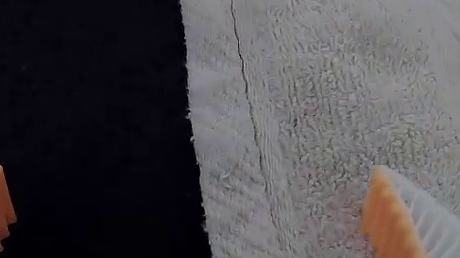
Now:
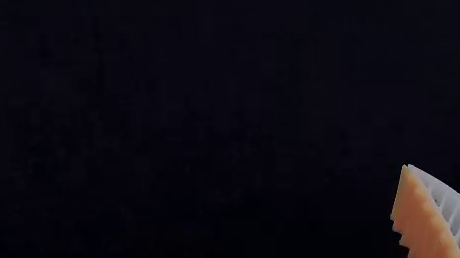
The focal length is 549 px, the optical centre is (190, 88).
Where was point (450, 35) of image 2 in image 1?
out of view
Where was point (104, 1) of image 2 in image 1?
out of view
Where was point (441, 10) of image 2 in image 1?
out of view
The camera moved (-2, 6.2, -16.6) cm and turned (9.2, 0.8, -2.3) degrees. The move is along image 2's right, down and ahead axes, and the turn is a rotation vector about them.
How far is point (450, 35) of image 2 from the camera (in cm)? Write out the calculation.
Match in image 1: out of view, so can't triangulate
Depth ≈ 29.3 cm
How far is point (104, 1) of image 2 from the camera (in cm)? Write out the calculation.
Match in image 1: out of view, so can't triangulate
Depth ≈ 29.9 cm
